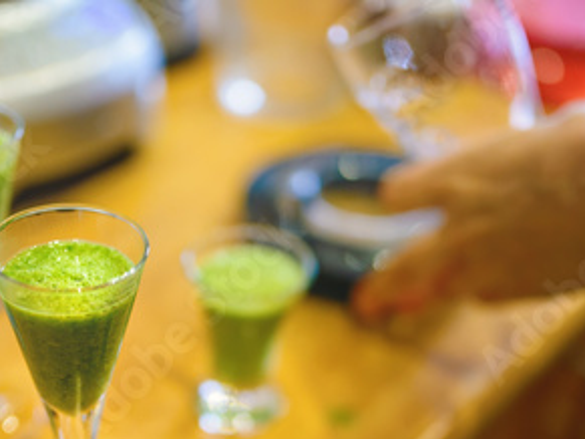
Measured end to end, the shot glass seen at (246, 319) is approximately 3.6 in.
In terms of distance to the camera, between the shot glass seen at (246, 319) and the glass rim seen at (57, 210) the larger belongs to the shot glass.
